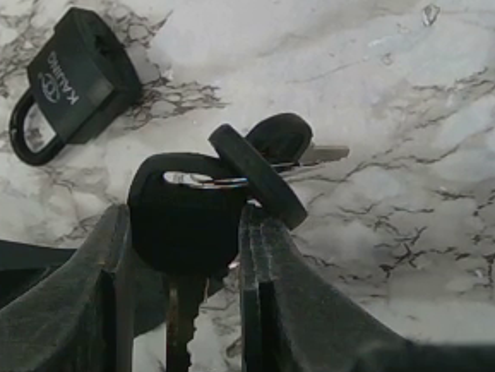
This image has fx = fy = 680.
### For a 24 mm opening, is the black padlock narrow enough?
no

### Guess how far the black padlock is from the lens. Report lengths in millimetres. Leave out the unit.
335

